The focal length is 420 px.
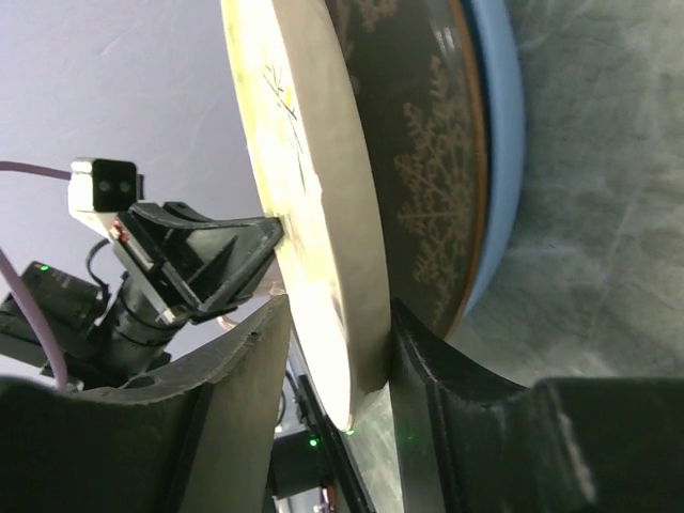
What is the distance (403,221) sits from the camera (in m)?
0.147

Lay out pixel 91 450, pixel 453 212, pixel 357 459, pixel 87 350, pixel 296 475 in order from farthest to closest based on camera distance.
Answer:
1. pixel 296 475
2. pixel 357 459
3. pixel 87 350
4. pixel 453 212
5. pixel 91 450

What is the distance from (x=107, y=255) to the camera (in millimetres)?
569

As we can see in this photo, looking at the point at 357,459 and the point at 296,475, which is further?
the point at 296,475

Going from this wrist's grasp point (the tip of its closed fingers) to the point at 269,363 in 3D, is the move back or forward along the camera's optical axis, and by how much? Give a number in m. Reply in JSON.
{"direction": "back", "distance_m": 0.038}

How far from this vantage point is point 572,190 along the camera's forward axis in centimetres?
13.0

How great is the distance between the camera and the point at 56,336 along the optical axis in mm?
316

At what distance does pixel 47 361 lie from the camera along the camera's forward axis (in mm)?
321

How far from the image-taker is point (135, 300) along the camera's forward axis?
31.8 cm

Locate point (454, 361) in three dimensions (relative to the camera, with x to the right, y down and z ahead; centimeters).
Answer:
(2.2, 2.2, 8.7)

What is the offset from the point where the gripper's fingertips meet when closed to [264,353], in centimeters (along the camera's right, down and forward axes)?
(-1.6, 0.6, -4.4)

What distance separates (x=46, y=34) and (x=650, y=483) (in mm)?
587

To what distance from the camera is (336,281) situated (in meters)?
0.111

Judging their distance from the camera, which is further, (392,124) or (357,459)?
(357,459)

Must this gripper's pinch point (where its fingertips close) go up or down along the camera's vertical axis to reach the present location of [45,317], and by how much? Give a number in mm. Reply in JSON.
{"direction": "down", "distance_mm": 29}

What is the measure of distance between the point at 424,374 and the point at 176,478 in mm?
45

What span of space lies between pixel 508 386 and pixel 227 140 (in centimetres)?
54.1

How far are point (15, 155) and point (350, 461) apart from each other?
50.5 centimetres

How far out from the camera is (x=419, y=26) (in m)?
0.123

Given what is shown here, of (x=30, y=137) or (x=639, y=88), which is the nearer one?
(x=639, y=88)

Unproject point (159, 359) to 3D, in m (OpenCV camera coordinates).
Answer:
(-0.164, 0.091, 0.359)

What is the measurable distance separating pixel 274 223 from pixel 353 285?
18.2 centimetres

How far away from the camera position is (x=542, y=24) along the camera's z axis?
0.131m

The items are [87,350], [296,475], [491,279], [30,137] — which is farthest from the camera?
[30,137]

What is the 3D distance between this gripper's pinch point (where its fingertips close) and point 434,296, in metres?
0.036

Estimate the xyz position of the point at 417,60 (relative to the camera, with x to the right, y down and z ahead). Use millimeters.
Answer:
(20, -58, 126)

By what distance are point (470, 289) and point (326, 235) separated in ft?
0.217
